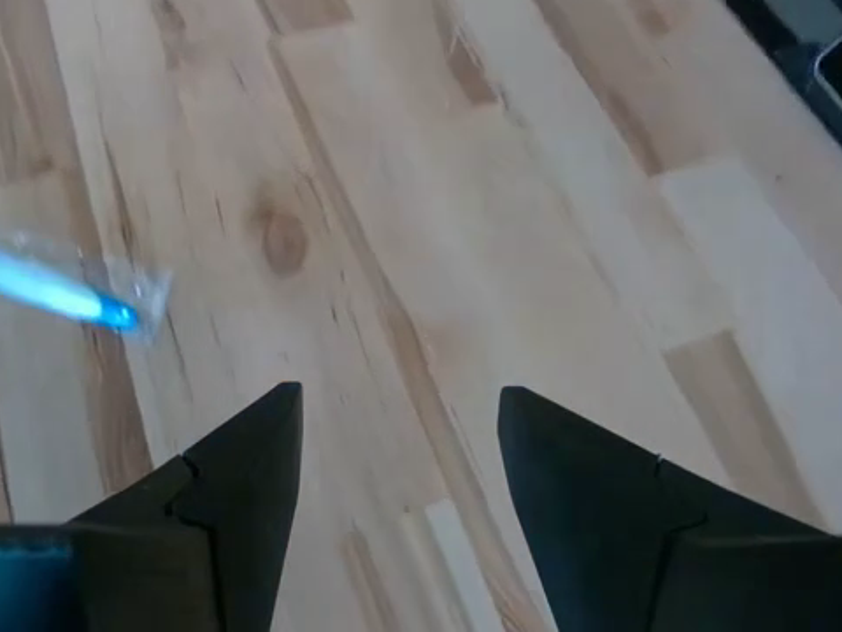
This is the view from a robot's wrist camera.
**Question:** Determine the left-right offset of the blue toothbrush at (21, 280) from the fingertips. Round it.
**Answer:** Left: 0.13 m.

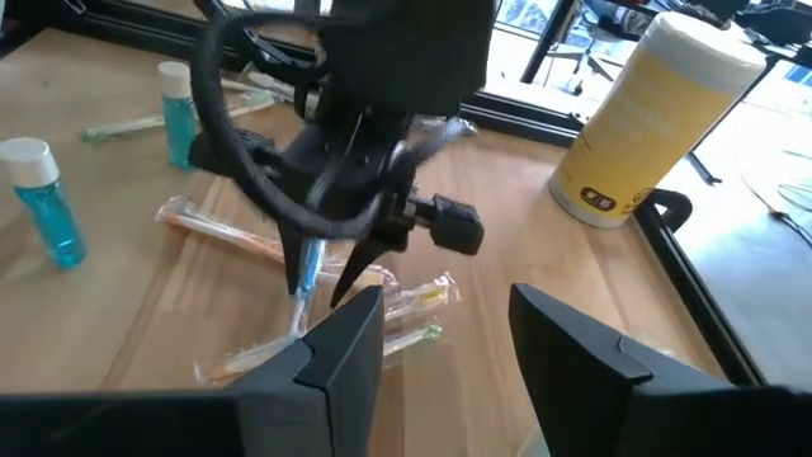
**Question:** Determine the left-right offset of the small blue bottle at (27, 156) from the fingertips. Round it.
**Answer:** Left: 0.23 m.

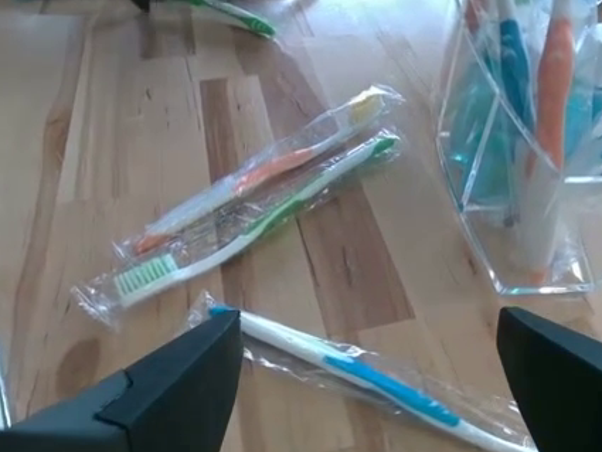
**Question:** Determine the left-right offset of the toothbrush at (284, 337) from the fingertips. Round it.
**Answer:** Left: 0.03 m.

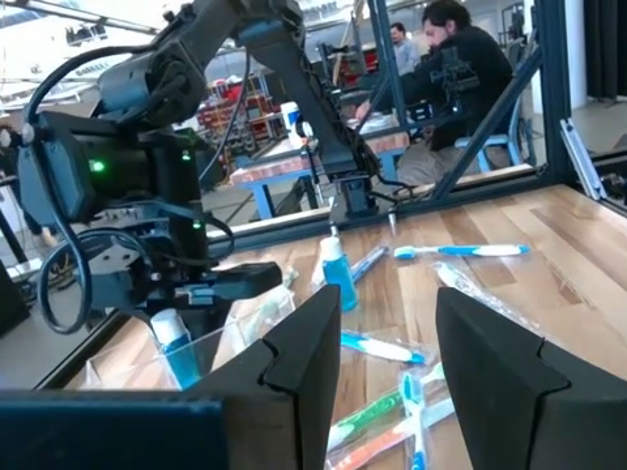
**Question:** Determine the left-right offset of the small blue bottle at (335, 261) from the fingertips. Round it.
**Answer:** Left: 0.03 m.

